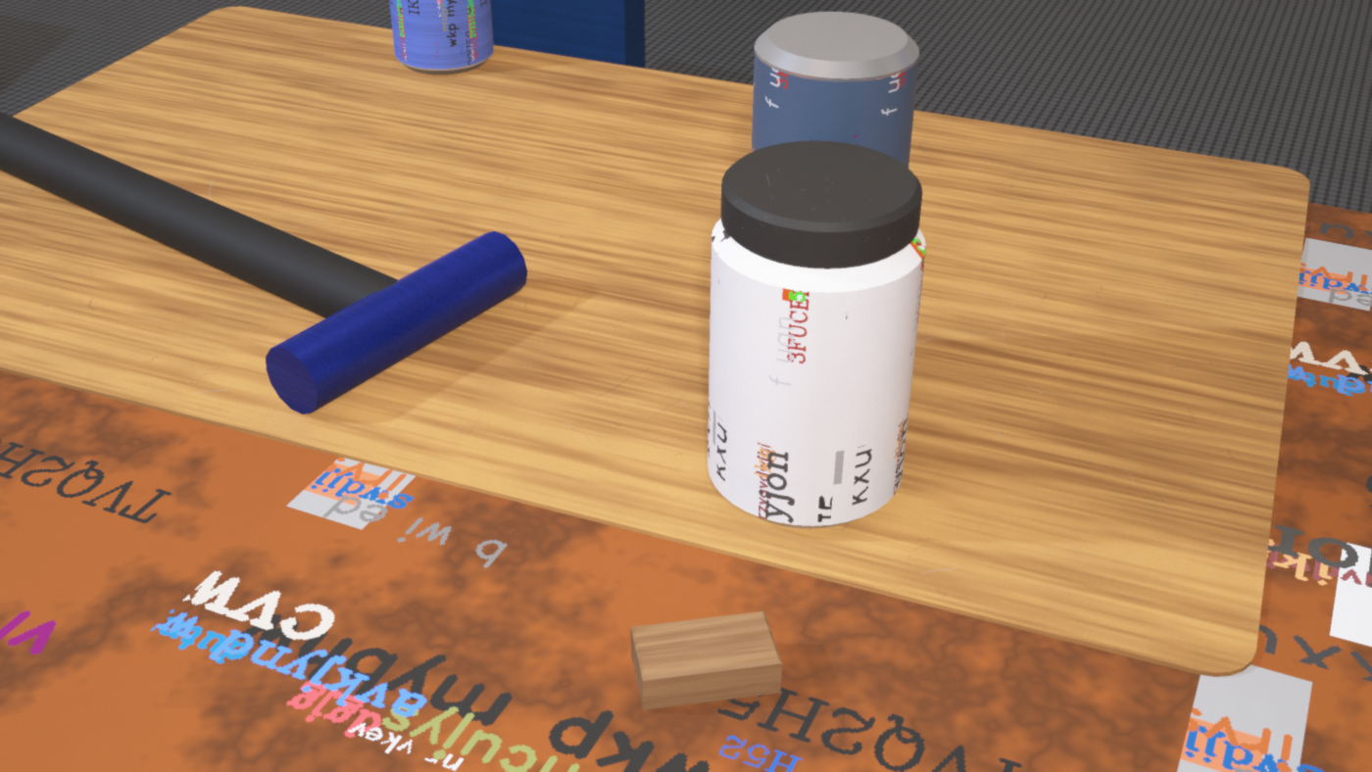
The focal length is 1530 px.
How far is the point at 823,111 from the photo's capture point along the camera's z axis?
18.91 inches

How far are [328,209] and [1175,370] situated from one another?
0.367 metres

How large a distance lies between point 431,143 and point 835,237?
35.9 centimetres

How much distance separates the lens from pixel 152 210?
0.637m

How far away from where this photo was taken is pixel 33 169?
0.679m

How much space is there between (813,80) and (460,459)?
0.175 meters

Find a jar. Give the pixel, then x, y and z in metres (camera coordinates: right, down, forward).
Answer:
[813, 331], at (0.037, -0.016, 0.448)

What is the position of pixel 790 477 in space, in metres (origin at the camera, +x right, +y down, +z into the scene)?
(0.033, 0.029, 0.478)

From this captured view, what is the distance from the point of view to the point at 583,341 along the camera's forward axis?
591mm

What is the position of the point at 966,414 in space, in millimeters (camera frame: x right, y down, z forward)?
(101, 10, 551)

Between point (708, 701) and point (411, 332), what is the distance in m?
0.204

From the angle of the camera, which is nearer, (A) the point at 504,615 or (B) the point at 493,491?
(A) the point at 504,615

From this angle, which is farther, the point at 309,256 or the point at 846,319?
the point at 309,256

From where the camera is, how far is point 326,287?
1.915 feet

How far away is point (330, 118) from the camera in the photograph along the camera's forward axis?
2.519ft

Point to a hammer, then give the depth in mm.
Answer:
[281,267], 597 mm

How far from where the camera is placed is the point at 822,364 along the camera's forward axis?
454 mm

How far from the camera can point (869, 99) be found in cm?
47.9

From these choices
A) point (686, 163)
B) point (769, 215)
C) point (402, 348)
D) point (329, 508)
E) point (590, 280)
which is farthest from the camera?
point (686, 163)
